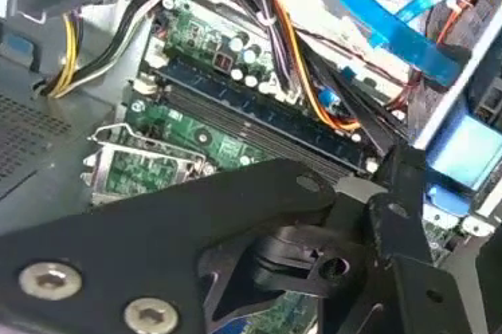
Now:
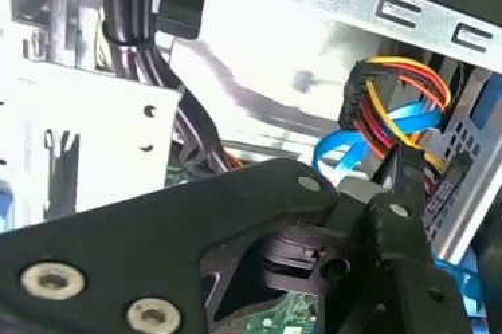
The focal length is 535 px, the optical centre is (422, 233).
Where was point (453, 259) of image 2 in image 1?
[443, 102]
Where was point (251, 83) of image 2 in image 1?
out of view
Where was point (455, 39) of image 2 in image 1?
out of view
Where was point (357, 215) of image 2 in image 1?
on the gripper
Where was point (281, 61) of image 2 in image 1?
out of view
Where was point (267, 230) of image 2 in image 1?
on the gripper
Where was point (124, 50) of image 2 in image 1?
out of view
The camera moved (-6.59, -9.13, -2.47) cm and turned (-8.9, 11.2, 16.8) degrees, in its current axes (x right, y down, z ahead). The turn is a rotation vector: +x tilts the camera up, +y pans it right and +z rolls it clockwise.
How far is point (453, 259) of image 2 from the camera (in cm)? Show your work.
Match in image 1: (443, 102)
Lens distortion: small
Without the rotation = (443, 102) rotated by (8.9, -11.2, -16.8) degrees = (283, 23)
Disparity in y = 23 − 259 = -236 px
Pixels from centre = 23 − 233 = -210 px
Depth = (focal length × move down − pixels from centre × move ahead) / disparity = (535 × (-9.13) − (-210) × (-2.47)) / (-236) = (-4884.55 − 518.7) / (-236) = -5403.25 / (-236) = 22.9 cm
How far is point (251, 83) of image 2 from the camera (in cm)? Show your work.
Match in image 1: out of view, so can't triangulate
Depth ≈ 30.1 cm
